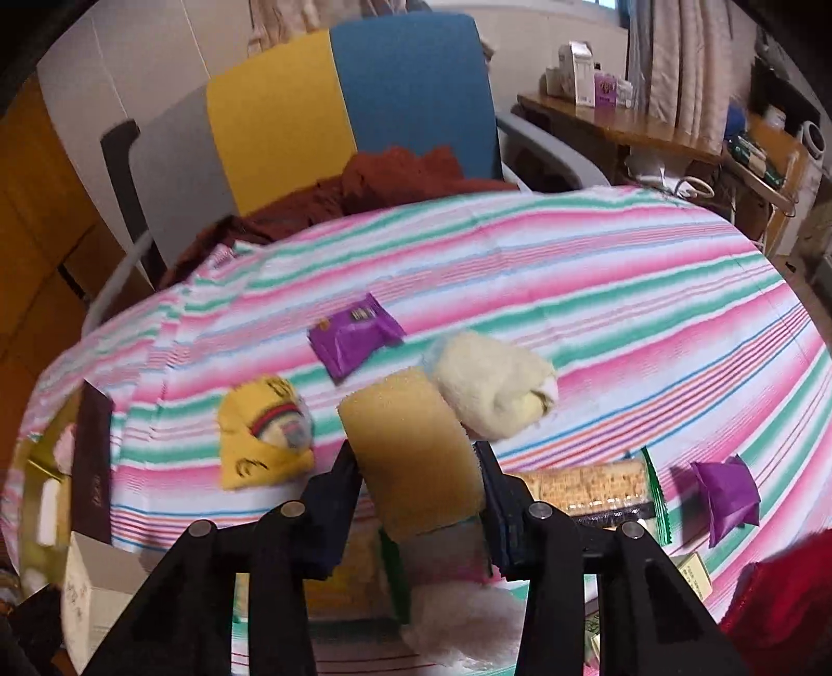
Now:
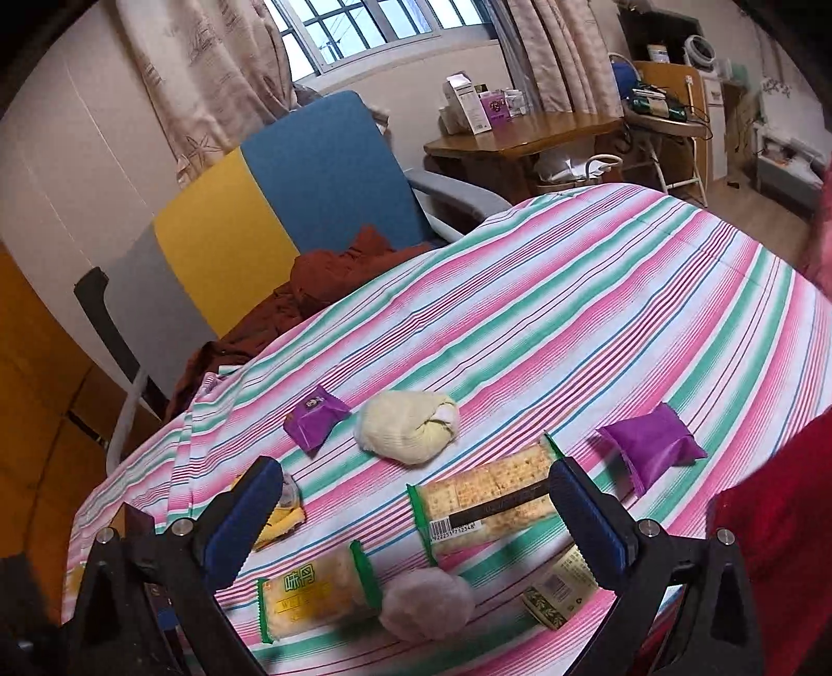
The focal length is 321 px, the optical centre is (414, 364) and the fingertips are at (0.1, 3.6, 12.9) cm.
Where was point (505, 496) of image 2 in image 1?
[598, 513]
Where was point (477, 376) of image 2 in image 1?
[570, 352]
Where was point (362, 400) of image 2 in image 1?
[423, 330]
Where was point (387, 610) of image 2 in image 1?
[421, 627]
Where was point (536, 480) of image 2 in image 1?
[631, 502]
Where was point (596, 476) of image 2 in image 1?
[671, 510]
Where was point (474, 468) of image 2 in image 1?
[566, 468]
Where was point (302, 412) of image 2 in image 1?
[343, 322]
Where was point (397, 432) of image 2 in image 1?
[488, 394]
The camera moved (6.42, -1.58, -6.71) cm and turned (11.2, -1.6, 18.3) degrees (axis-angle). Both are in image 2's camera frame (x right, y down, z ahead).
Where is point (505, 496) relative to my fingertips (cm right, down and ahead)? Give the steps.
Match in image 1: (598, 513)
Lens distortion: too large to triangulate
Depth ≈ 18.3 cm
Right of the camera ≈ 5.7 cm
Down from the camera ≈ 8.3 cm
Offset = (right, down, depth) - fingertips = (5.7, 8.3, 18.3) - (0.1, 3.6, 12.9) = (5.6, 4.7, 5.4) cm
If I closed now, would that point be between the fingertips? no
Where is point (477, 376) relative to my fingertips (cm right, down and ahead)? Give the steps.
Match in image 1: (570, 352)
Lens distortion: too large to triangulate
Depth ≈ 28.1 cm
Right of the camera = (x - centre x) * depth / focal length = (477 - 414) * 28.1 / 321 = 5.5 cm
Down from the camera = (y - centre y) * depth / focal length = (376 - 364) * 28.1 / 321 = 1.1 cm
Offset = (right, down, depth) - fingertips = (5.5, 1.1, 28.1) - (0.1, 3.6, 12.9) = (5.4, -2.5, 15.2) cm
If I closed now, would that point be between the fingertips? no
